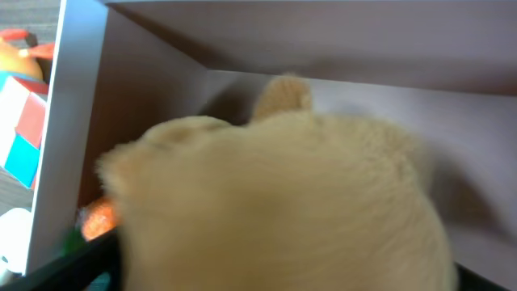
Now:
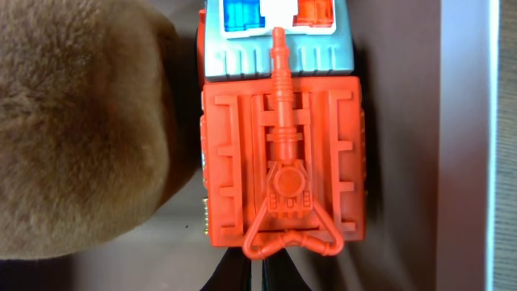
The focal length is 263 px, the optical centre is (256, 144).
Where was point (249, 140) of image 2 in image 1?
out of view
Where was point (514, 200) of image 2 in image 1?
out of view
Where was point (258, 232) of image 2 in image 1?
moved
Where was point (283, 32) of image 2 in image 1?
out of view
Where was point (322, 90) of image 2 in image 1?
out of view
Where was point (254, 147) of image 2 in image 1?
out of view
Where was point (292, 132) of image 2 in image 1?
out of view
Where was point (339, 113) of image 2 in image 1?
out of view
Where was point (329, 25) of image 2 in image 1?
out of view
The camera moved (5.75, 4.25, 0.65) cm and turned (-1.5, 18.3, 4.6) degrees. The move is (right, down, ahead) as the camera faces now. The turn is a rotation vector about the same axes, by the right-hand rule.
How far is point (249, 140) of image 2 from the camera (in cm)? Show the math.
In image 1: out of view, so can't triangulate
Depth: about 7.4 cm
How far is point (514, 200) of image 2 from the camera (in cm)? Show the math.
In image 1: out of view, so can't triangulate
Depth: about 14.3 cm
